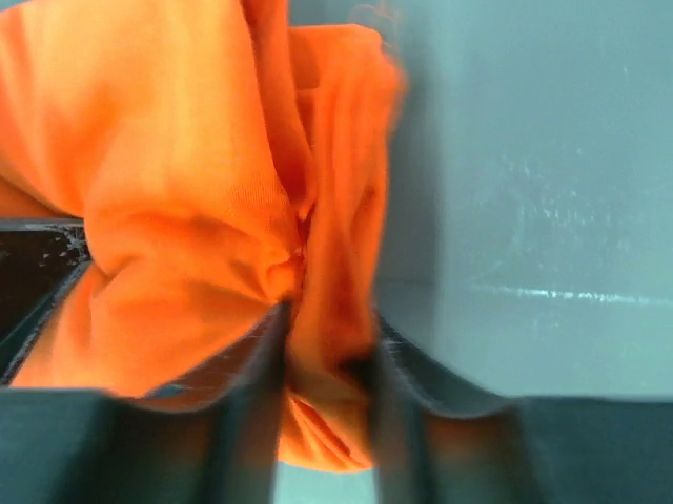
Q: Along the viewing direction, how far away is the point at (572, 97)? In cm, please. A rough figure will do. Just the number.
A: 12
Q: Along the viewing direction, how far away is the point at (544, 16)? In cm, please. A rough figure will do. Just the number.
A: 12
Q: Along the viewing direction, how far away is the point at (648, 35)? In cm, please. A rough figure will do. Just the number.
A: 11
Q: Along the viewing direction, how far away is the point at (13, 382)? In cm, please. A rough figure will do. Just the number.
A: 13
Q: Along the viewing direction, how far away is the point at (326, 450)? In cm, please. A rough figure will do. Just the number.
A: 13
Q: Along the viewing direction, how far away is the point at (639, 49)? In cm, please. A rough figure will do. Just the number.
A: 11
